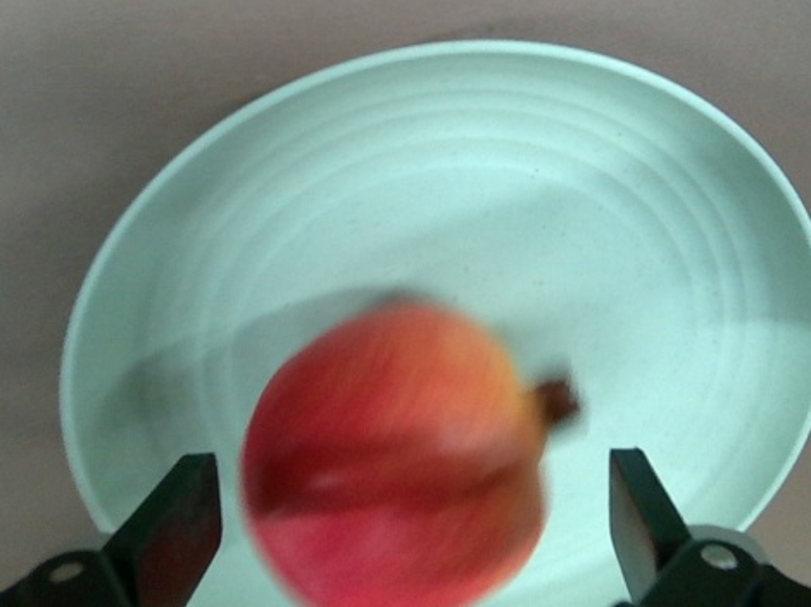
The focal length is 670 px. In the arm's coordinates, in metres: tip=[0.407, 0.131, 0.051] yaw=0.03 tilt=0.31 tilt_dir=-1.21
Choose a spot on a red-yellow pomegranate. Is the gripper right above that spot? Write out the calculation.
Red-yellow pomegranate: pixel (401, 459)
Going straight down, the gripper lands at: (415, 466)
Error right in the image ≈ -0.003 m
Error up in the image ≈ 0.009 m
Image right, in the arm's axes = (cos(yaw), sin(yaw)) = (cos(0.03), sin(0.03)) = (1.000, 0.030)
Image up, in the arm's axes = (-sin(yaw), cos(yaw)) = (-0.030, 1.000)
Move = error right × image right + error up × image up = -0.003 × (1.000, 0.030) + 0.009 × (-0.030, 1.000) = (-0.003, 0.009) m
Target = tip + move = (0.407, 0.131) + (-0.003, 0.009) = (0.404, 0.140) m
Distance to move = √((-0.003)² + 0.009²) = 0.009 m
Lined up (within 0.02 m)? 0.009 < 0.02, so yes
